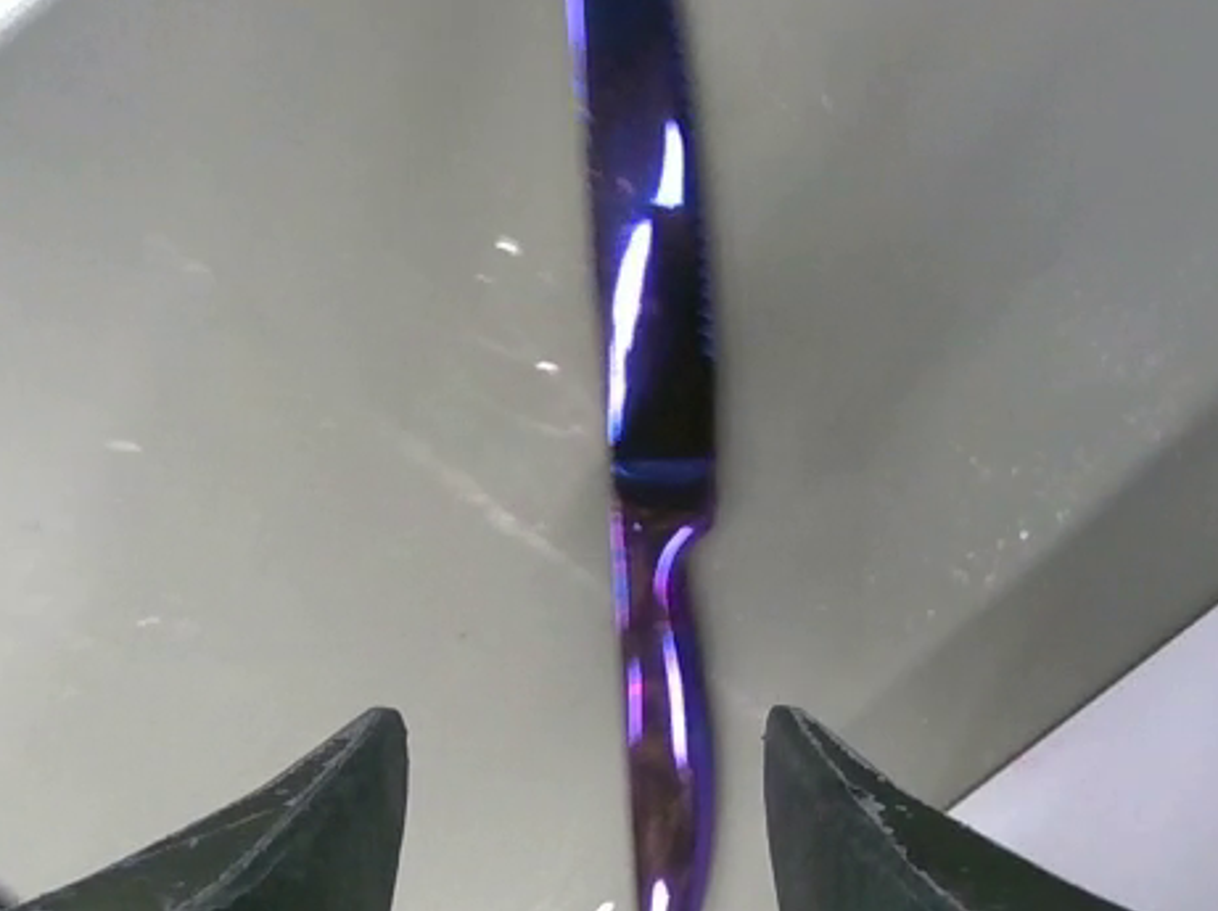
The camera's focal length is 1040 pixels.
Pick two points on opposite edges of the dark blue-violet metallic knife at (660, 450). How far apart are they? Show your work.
Actual span ≈ 1.8 cm
Endpoints: (612, 454), (715, 446)
Span in the image = √((715 - 612)² + (454 - 446)²) = 103 px
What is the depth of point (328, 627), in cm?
21.7
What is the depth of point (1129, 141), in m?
0.15
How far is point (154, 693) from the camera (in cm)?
23.5
